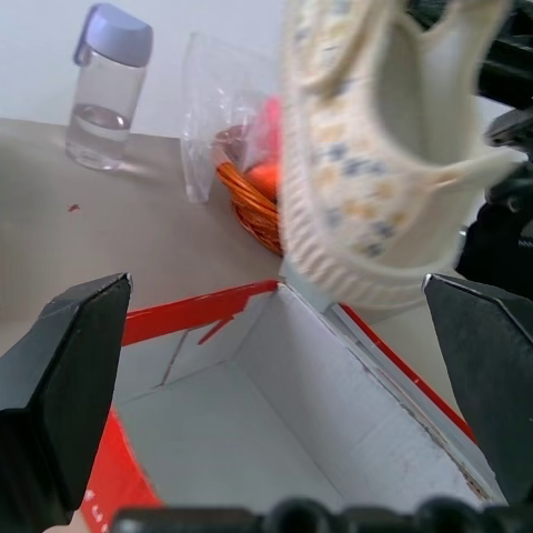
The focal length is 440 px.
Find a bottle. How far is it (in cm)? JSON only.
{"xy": [104, 89], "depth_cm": 41.9}
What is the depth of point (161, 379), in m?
0.283
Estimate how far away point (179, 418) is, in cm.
27.7
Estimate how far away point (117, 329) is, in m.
0.094
